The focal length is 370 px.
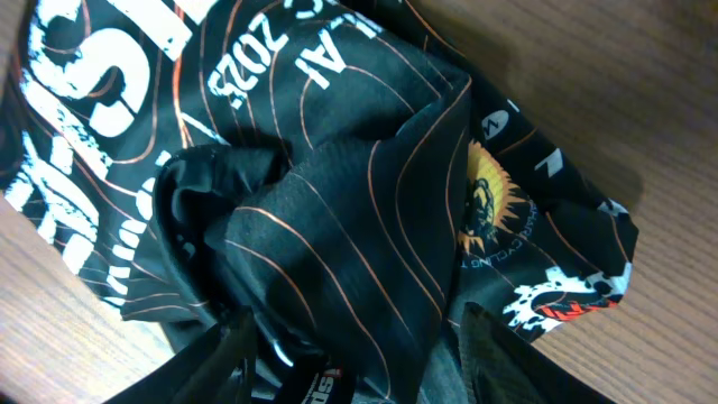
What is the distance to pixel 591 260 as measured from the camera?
0.379 ft

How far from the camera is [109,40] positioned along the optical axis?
12.0 cm

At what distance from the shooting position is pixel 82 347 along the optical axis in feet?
0.734

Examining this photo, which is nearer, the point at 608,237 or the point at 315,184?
the point at 315,184

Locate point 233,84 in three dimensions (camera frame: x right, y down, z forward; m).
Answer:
(-0.038, -0.036, 0.114)

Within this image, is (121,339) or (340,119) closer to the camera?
(340,119)

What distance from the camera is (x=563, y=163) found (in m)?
0.132

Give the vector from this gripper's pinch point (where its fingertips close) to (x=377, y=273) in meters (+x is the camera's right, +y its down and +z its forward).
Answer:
(0.006, -0.014, 0.010)

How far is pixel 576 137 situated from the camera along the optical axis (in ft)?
0.436

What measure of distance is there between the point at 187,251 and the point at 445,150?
3.42 inches

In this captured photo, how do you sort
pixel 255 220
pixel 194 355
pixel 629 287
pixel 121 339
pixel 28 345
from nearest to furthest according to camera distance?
pixel 194 355, pixel 255 220, pixel 629 287, pixel 121 339, pixel 28 345

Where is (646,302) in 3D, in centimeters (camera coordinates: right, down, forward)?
(11.6, 4.1, 14.3)

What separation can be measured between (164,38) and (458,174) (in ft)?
0.335

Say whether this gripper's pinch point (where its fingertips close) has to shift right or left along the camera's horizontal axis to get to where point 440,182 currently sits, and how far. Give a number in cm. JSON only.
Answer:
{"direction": "right", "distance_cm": 2.5}

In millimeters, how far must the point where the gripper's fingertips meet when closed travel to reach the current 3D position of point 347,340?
12

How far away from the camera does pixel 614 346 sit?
0.495 ft

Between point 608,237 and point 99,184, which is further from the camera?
point 99,184

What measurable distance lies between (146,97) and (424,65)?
9.3cm

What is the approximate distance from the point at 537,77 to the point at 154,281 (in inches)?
6.90

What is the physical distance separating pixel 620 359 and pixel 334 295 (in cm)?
13.4

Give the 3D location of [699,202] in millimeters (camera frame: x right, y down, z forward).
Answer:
(124, 1, 130)

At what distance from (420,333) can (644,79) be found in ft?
0.377

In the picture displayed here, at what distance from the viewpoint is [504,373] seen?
0.225ft

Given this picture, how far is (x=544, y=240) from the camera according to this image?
4.47 inches

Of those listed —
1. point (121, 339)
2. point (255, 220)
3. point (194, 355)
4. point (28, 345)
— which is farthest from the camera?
point (28, 345)

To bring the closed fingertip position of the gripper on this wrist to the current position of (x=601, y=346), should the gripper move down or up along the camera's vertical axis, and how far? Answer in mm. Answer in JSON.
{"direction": "down", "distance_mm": 27}

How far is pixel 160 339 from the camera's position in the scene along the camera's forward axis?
0.207m
